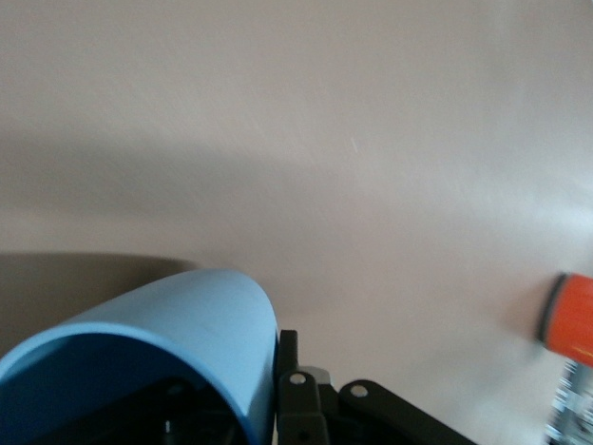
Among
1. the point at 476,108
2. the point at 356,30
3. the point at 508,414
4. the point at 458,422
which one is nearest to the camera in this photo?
the point at 356,30

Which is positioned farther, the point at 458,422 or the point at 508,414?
the point at 508,414

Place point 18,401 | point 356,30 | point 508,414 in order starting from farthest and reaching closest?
1. point 508,414
2. point 356,30
3. point 18,401

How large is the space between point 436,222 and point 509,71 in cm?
20.3

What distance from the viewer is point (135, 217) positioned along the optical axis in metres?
0.18

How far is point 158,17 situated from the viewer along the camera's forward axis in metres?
0.17

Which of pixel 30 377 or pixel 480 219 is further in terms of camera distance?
pixel 480 219

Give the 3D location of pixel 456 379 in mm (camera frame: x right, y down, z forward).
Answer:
(232, 228, 525)

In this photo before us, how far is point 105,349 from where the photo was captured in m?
0.15

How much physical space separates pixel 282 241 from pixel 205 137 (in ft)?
0.28

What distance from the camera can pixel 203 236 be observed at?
20.8cm

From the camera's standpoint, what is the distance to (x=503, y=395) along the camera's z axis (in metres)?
0.72

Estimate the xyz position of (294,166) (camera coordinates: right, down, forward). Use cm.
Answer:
(-0.2, -3.6, 24.0)

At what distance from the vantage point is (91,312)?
0.337 feet

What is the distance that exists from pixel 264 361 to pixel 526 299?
71.1 cm

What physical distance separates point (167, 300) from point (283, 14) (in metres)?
0.18

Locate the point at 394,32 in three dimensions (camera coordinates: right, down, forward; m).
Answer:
(0.074, -0.142, 0.276)

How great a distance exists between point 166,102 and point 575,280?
90.0 cm

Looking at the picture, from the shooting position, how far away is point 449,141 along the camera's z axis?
0.36 metres

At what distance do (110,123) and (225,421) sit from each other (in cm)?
13.6

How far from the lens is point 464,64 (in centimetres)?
35.1

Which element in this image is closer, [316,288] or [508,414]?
[316,288]

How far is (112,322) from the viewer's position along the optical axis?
9.2cm
